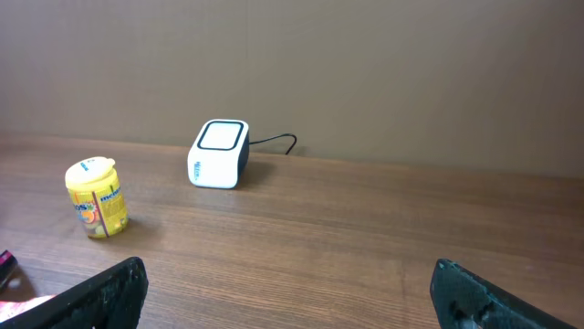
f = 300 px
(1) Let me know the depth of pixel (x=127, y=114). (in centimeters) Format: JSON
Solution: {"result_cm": 70.7}
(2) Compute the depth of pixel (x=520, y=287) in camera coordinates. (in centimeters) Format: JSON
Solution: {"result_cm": 32.7}
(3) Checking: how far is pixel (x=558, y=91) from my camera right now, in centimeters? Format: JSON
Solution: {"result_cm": 51.7}
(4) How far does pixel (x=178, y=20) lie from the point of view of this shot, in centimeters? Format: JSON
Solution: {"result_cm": 59.2}
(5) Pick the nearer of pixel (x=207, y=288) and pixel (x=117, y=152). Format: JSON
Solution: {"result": "pixel (x=207, y=288)"}
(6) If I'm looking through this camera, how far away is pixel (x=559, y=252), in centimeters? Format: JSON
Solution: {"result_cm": 38.1}
